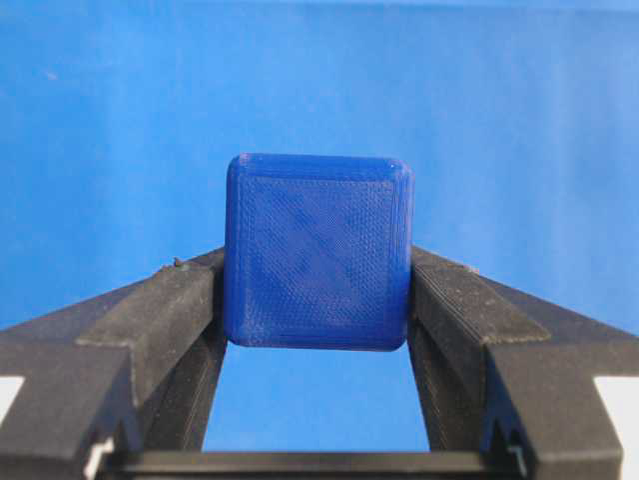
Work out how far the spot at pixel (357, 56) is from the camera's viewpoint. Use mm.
about 336 mm
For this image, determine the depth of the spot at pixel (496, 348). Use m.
about 0.091 m
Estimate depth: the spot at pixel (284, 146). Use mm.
about 336 mm
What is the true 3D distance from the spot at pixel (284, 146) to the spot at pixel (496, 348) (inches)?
about 10.1 in
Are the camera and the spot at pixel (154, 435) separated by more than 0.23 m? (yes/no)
no
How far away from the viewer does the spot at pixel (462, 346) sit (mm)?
about 101 mm
